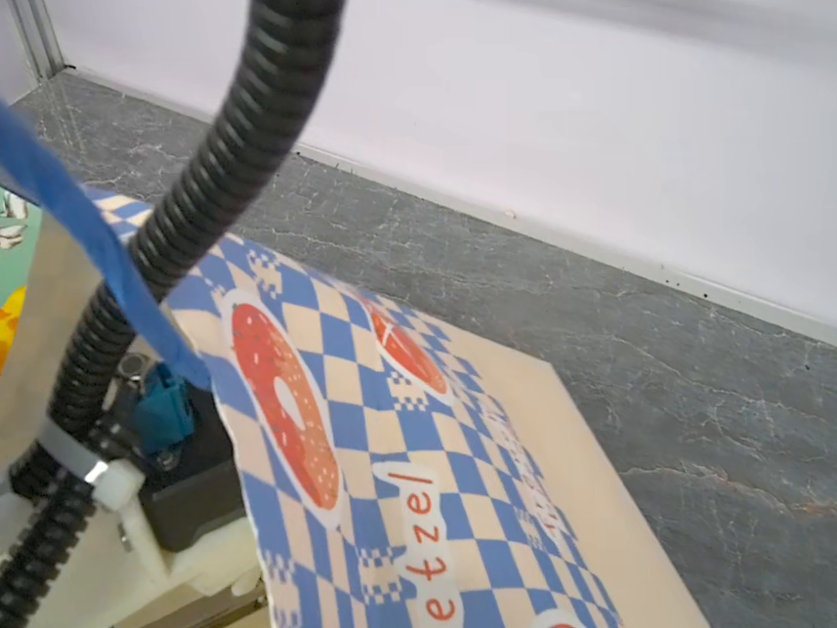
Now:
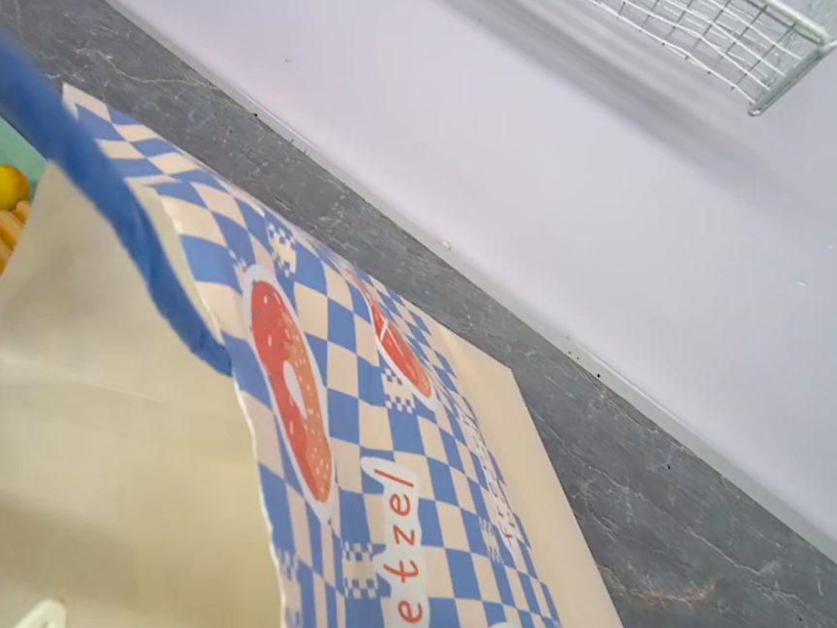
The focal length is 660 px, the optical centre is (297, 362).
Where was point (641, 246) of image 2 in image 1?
[710, 151]
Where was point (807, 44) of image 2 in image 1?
out of view
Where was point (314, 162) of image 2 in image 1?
[362, 177]
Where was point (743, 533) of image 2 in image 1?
out of view
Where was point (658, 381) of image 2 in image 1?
[774, 282]
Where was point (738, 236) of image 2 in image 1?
[813, 106]
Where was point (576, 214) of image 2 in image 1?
[632, 141]
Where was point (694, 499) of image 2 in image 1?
out of view
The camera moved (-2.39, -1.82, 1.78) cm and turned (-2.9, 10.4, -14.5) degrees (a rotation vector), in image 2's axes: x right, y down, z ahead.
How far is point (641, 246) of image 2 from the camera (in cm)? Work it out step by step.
Same point in image 1: (710, 151)
Lens distortion: small, but non-square pixels can throw off triangulation
Estimated depth ≈ 52.2 cm
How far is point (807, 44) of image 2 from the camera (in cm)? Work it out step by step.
Same point in image 1: out of view, so can't triangulate
Estimated depth ≈ 26.9 cm
